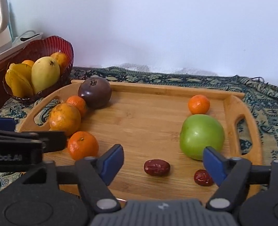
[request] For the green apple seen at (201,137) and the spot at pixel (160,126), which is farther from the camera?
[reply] spot at pixel (160,126)
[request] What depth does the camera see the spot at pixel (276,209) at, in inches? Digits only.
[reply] 1.8
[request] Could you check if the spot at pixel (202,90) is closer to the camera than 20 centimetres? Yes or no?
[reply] No.
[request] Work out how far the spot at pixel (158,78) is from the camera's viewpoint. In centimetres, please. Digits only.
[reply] 48.6
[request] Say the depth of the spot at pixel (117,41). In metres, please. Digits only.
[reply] 0.582
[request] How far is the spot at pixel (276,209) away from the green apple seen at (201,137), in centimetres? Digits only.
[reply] 17.0
